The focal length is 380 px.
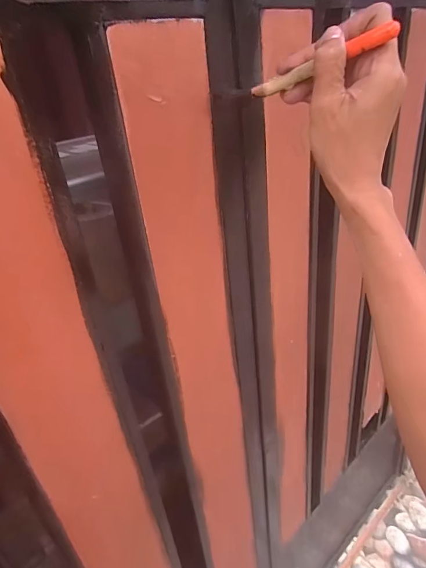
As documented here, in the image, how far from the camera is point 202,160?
0.385 metres

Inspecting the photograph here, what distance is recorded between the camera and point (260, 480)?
684 mm

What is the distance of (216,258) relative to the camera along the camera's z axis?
44.3cm

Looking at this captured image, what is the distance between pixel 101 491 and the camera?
1.474ft

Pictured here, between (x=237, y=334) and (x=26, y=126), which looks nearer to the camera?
(x=26, y=126)

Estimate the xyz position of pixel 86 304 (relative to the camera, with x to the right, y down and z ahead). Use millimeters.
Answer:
(-117, 18, 352)

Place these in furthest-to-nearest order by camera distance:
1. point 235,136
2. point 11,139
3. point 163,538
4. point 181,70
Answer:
point 163,538 > point 235,136 > point 181,70 > point 11,139

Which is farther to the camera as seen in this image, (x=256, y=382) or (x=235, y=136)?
(x=256, y=382)

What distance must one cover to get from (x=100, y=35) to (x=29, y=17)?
50mm

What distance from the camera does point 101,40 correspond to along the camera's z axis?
0.287 meters

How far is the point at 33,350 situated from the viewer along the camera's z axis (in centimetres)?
33.2

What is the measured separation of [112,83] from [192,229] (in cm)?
15.4

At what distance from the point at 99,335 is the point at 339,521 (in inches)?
48.20

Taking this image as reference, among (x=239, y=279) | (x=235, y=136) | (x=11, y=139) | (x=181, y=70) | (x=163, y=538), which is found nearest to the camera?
(x=11, y=139)

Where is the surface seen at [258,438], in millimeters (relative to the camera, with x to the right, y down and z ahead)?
(76, 257, 637)

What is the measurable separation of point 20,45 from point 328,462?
0.976m

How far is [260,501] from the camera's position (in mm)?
714

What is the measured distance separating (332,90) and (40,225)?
9.26 inches

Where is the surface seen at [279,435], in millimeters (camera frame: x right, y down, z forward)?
(118, 269, 680)

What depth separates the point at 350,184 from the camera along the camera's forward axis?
0.277 meters

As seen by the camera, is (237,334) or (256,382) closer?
(237,334)

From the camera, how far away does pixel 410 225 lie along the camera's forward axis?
32.30 inches

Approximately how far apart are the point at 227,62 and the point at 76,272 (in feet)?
0.804
